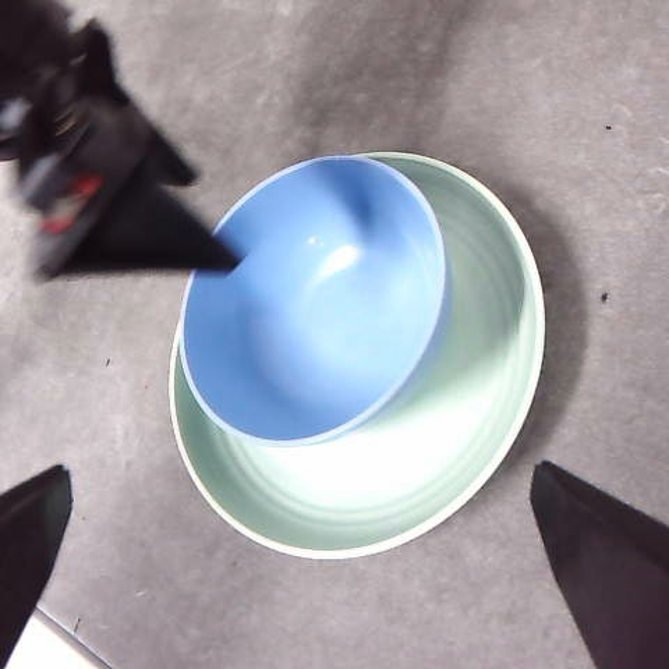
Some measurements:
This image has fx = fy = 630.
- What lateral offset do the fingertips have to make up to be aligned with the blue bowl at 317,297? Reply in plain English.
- Measured left/right from the fingertips, the blue bowl at 317,297 sits 0.8cm to the right.
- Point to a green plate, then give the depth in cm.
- 477,404, 28.1cm
